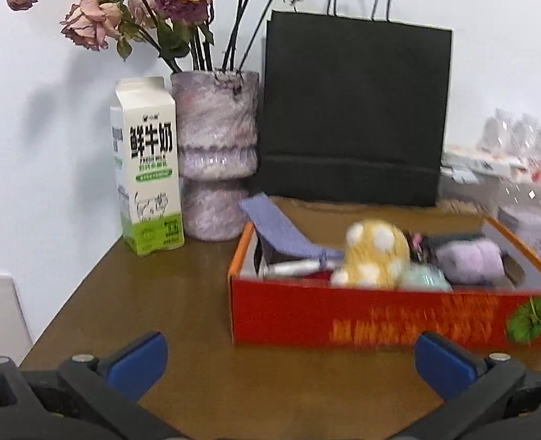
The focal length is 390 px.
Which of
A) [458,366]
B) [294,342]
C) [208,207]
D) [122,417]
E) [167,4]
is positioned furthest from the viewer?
[208,207]

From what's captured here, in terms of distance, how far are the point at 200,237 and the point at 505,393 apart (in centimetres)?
51.5

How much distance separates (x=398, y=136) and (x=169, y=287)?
13.94 inches

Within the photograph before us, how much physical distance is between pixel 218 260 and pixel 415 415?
1.044ft

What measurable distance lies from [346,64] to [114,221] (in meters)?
0.481

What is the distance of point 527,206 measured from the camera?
1.919 feet

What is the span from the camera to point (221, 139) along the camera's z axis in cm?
49.9

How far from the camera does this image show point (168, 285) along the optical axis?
0.437m

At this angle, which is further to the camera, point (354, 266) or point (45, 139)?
point (45, 139)

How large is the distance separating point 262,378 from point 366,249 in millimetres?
147

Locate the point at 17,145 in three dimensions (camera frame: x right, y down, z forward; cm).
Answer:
(-49.2, -14.9, 63.0)

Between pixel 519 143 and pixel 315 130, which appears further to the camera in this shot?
pixel 519 143

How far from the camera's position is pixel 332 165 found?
520 millimetres

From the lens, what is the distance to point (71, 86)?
0.596 meters

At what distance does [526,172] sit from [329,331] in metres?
0.394

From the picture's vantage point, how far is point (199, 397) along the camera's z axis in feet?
0.908

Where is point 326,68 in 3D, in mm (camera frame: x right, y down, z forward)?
(71, -201, 483)

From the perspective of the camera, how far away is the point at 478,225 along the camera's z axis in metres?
0.504

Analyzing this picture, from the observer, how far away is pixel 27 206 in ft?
2.204

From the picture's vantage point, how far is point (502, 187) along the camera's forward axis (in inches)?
23.06

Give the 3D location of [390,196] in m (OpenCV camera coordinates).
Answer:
(0.168, -0.034, 0.527)

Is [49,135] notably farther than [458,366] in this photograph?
Yes

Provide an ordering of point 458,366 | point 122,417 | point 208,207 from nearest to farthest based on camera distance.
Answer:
point 122,417
point 458,366
point 208,207
